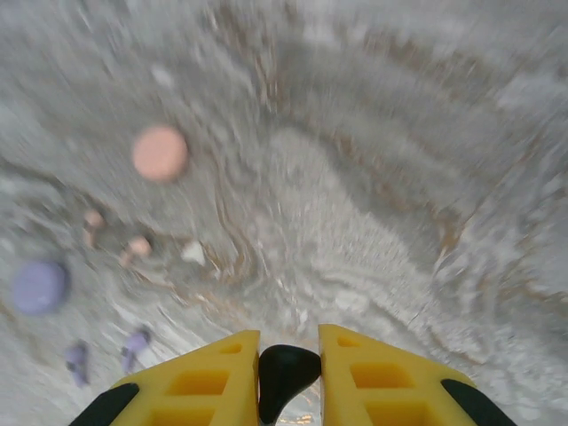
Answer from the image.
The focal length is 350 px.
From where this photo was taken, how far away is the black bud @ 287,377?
3.5 inches
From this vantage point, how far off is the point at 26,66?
15.2 inches
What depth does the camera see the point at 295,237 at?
10.8 inches
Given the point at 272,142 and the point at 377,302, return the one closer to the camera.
the point at 377,302
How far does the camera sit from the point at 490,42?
10.7 inches
